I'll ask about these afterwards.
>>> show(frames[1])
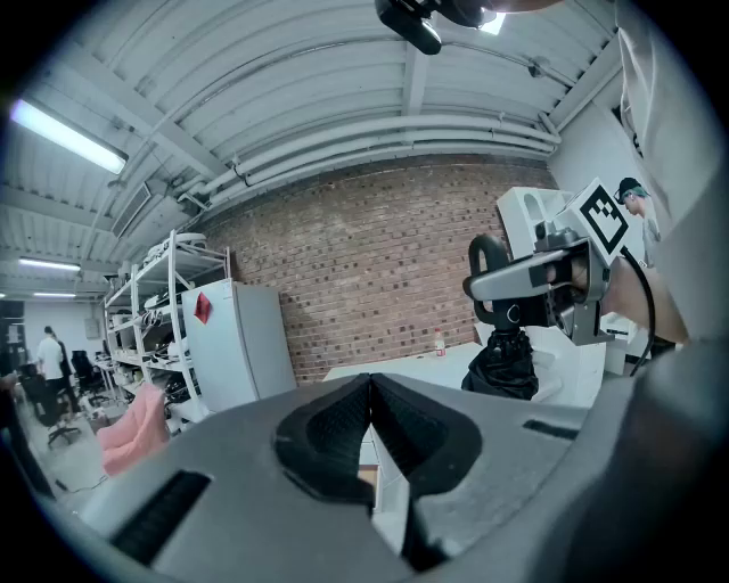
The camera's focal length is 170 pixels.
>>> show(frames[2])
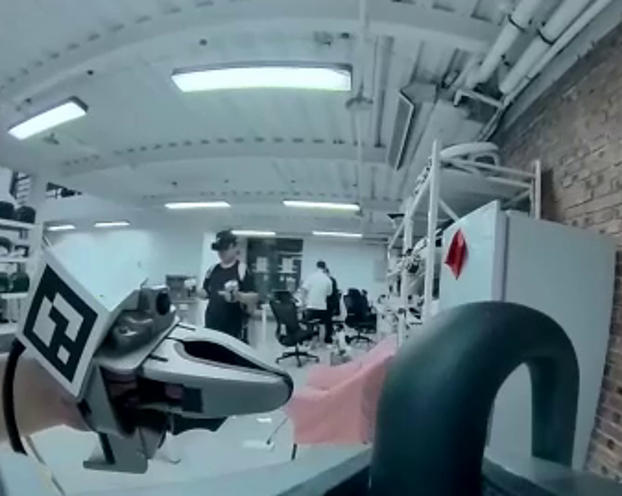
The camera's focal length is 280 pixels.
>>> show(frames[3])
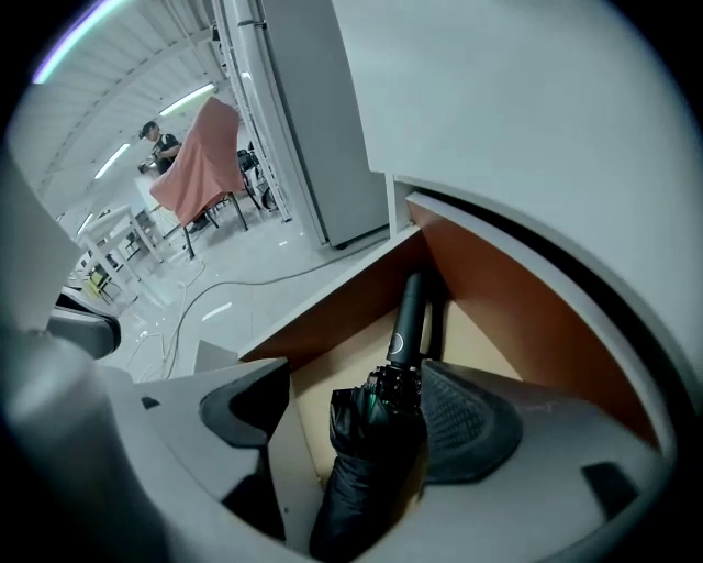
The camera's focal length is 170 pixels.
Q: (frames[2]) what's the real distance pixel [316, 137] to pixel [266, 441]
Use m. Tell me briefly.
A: Around 3.23 metres, point to point.
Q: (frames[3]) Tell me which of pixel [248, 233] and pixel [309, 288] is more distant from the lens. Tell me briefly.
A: Pixel [248, 233] is the farther one.
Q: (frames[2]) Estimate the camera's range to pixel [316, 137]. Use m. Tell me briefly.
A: Roughly 3.47 metres from the viewpoint.
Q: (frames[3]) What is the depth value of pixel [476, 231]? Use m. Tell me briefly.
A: Pixel [476, 231] sits about 0.09 metres away.
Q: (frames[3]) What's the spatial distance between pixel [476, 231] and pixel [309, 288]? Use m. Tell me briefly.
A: It's about 0.44 metres.
